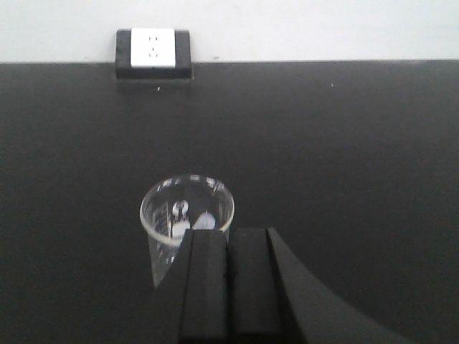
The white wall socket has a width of 8.6 centimeters.
